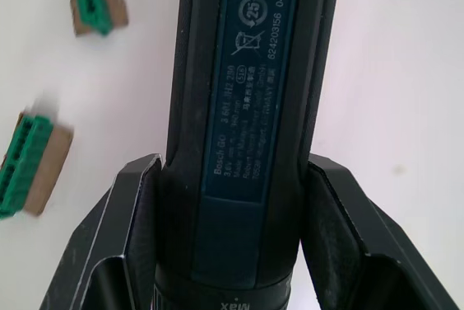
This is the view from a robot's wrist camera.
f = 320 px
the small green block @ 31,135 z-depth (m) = 0.147
